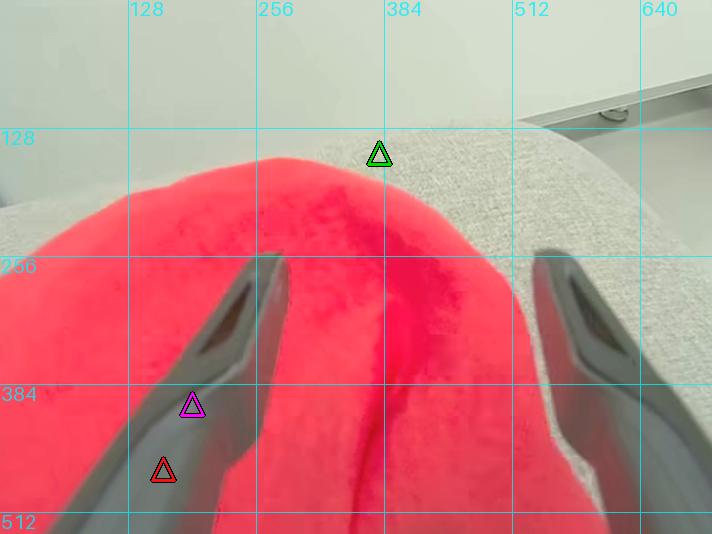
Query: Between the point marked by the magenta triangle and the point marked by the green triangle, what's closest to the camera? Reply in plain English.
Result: Going with the point marked by the magenta triangle.
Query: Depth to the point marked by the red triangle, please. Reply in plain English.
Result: Around 2.9 in.
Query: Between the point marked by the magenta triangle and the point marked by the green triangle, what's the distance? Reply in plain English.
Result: 8.2 in
